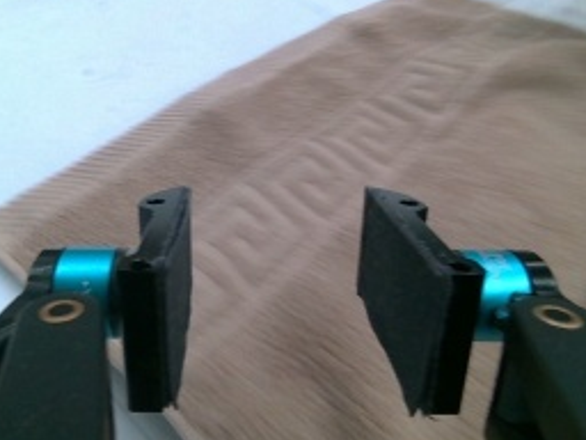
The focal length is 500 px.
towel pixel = (383, 145)
